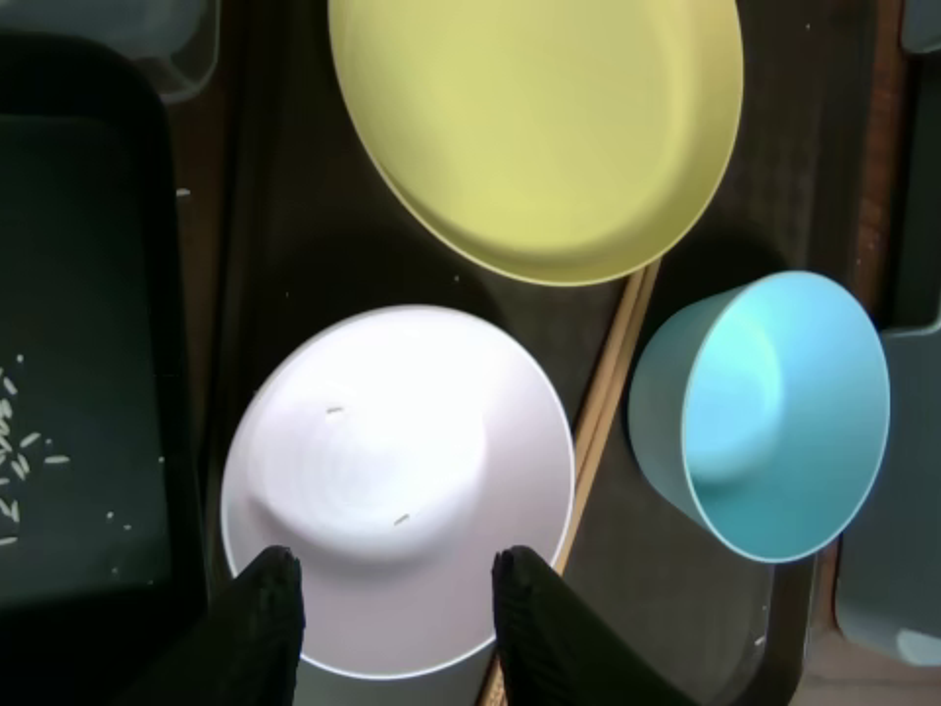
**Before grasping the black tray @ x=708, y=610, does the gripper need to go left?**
no

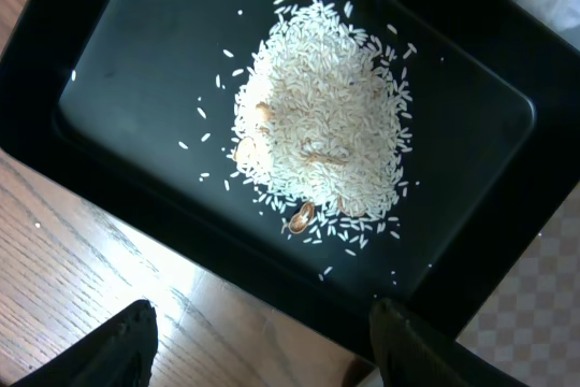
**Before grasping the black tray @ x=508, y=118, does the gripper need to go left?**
no

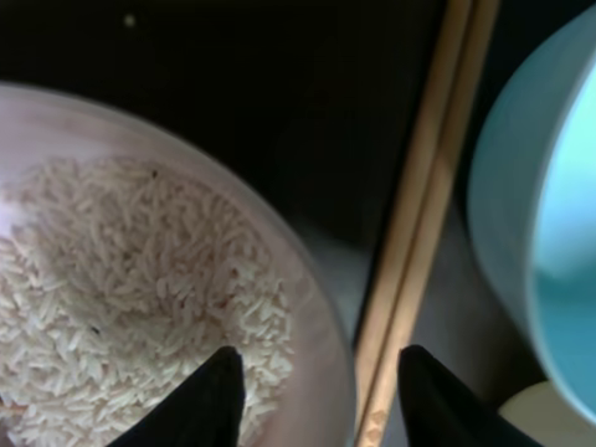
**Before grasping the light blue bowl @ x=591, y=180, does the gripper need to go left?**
no

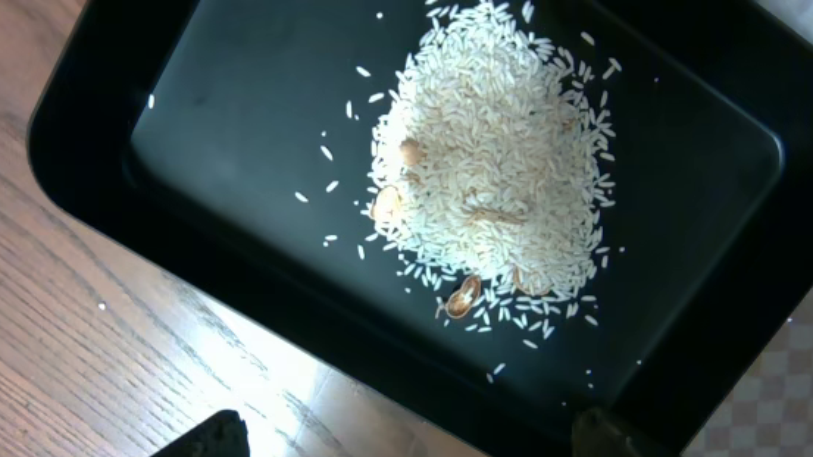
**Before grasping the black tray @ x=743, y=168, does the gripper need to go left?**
no

